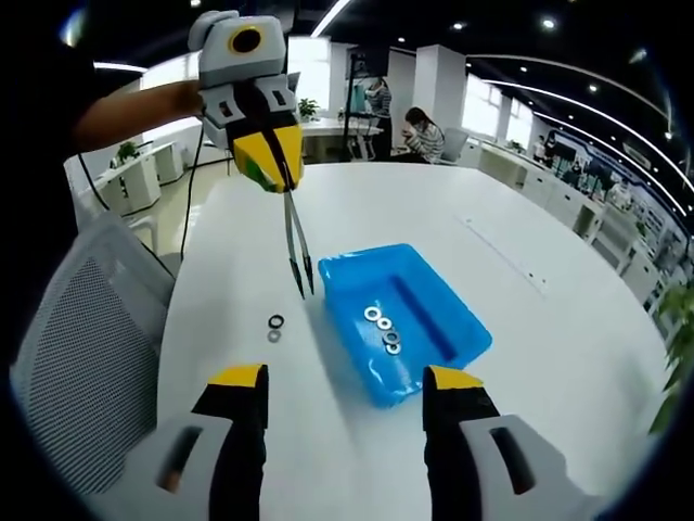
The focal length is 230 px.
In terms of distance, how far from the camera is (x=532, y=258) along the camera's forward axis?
38.3 cm

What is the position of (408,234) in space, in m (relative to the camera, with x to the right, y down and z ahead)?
(0.109, -0.057, 0.409)

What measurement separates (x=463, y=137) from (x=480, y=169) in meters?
0.90

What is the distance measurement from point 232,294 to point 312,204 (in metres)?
0.28

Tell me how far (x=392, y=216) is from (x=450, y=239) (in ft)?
0.42

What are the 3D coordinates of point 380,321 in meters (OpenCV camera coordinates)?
(0.035, 0.062, 0.250)

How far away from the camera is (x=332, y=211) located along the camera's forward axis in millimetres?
467

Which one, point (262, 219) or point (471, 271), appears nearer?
point (471, 271)

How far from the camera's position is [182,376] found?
0.572ft

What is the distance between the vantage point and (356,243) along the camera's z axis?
0.38 meters

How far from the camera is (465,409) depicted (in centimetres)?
6.3

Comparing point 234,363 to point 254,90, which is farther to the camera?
point 234,363

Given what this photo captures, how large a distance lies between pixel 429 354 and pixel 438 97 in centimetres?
465.0

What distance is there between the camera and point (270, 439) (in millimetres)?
146

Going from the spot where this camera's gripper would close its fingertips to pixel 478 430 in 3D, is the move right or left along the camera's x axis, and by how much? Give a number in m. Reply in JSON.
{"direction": "right", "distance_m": 0.036}

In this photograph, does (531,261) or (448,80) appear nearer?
(531,261)

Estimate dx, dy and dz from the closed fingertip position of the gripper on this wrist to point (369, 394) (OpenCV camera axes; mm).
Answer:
(15, 56, 62)

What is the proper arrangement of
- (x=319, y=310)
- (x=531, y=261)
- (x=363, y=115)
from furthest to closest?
1. (x=363, y=115)
2. (x=531, y=261)
3. (x=319, y=310)

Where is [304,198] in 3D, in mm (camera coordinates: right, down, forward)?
(-104, -159, 515)

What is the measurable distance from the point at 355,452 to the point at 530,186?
9.005 ft

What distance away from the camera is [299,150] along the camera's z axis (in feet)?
0.45

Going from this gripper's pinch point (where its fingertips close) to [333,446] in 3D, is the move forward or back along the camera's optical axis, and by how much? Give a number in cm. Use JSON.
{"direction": "forward", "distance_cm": 2.2}

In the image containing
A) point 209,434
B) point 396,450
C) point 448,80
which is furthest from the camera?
point 448,80

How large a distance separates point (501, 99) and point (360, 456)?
6.48 meters

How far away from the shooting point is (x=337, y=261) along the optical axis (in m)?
0.26

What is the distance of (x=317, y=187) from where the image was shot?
57.5 centimetres

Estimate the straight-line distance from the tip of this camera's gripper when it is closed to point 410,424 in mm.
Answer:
102
